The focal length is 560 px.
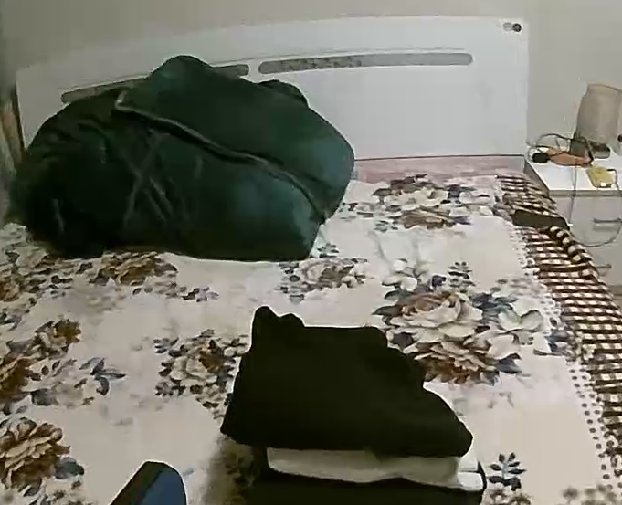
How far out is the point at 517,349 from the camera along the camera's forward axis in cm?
109.9

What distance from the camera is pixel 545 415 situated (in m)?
0.930

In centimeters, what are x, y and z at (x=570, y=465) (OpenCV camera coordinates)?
(43.1, 35.9, 82.4)

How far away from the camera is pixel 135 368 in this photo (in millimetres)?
1170

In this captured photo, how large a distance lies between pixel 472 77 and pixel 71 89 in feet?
5.021

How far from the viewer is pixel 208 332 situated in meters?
1.255

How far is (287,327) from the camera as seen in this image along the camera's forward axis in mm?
888

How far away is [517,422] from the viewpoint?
93.1cm

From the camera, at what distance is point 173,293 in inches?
54.97

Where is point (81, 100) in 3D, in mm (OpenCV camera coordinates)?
(-847, -555, 1878)

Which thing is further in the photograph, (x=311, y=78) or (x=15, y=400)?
(x=311, y=78)

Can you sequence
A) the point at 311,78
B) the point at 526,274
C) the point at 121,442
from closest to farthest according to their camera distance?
1. the point at 121,442
2. the point at 526,274
3. the point at 311,78

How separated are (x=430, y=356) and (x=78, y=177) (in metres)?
1.105

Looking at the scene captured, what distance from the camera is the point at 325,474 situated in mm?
776

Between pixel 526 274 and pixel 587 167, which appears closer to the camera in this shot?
pixel 526 274

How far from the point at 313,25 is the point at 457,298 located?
1.083 metres

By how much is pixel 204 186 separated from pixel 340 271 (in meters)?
0.445

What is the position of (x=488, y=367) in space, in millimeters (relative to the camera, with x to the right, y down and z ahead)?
(353, 230, 1067)

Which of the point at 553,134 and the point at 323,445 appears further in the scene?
the point at 553,134

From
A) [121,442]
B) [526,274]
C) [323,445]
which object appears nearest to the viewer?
[323,445]

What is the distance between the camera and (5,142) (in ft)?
6.856

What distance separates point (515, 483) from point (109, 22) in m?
1.998

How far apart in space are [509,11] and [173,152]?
1.214 metres
